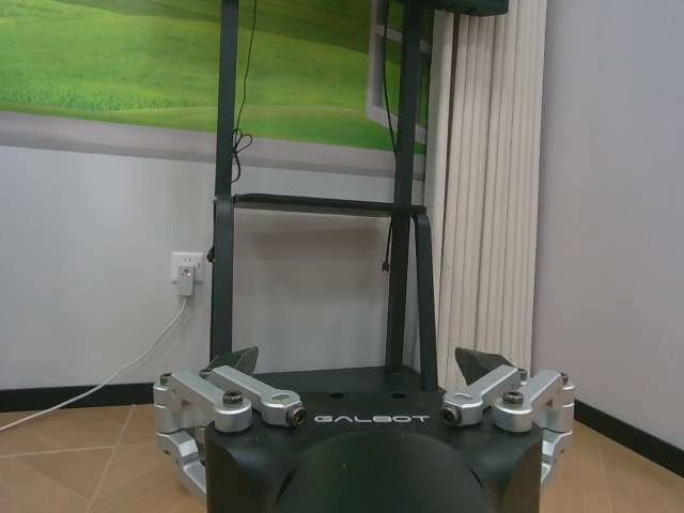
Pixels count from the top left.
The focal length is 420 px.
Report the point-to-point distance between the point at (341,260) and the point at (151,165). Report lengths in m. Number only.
0.61
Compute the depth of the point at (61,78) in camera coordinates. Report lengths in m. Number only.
1.07
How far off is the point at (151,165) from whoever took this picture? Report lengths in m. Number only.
1.14
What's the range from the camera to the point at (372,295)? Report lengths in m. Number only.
1.35
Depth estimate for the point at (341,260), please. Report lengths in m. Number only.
1.31
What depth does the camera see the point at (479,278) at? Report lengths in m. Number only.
1.30
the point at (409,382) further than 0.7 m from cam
Yes
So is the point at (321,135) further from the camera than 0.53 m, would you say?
Yes
